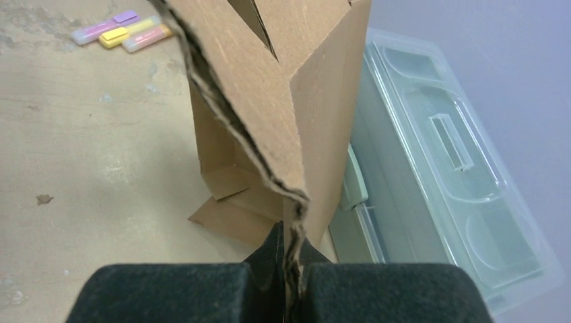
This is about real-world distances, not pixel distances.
straight-line distance the spot at pixel [492, 153] to the spot at pixel [34, 270] = 596 millimeters
further back: the spot at pixel [481, 98] or the spot at pixel [269, 122] = the spot at pixel [481, 98]
the spot at pixel [399, 178] depth estimate = 366 millimeters
distance camera to the spot at pixel [34, 270] = 325 millimeters
